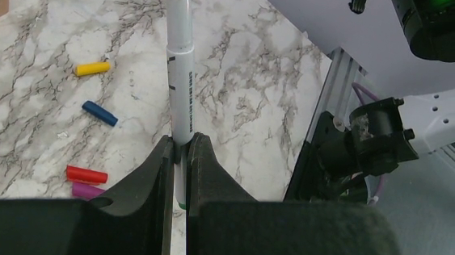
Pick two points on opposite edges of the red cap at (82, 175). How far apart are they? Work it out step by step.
True size ≈ 3.9 cm
Endpoints: (66, 172), (105, 180)
Size in the image = √((105 - 66)² + (180 - 172)²) = 40 px
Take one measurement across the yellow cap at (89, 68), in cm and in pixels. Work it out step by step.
True size ≈ 4.3 cm
Endpoints: (74, 71), (110, 66)
Size in the image = √((110 - 74)² + (71 - 66)²) = 36 px
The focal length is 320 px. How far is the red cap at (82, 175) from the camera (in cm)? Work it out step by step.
Distance from the camera = focal length × true size / size in the image = 320 × 3.9 / 40 = 31.2 cm
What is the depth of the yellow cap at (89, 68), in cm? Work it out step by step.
Distance from the camera = focal length × true size / size in the image = 320 × 4.3 / 36 = 38.2 cm
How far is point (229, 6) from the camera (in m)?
0.58
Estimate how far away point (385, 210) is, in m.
0.54
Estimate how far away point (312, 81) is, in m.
0.61
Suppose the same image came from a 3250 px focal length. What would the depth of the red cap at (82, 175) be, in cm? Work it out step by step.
Distance from the camera = focal length × true size / size in the image = 3250 × 3.9 / 40 = 316.9 cm
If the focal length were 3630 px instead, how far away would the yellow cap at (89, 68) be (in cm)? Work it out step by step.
Distance from the camera = focal length × true size / size in the image = 3630 × 4.3 / 36 = 433.6 cm
